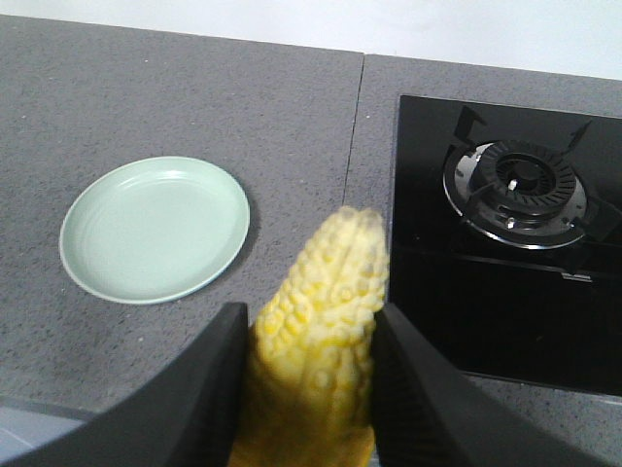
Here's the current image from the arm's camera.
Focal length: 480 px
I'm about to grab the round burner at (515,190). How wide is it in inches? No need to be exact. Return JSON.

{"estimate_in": 6}

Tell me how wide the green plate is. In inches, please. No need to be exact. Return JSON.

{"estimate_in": 8}

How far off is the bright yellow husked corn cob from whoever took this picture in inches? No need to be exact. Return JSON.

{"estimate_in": 4}

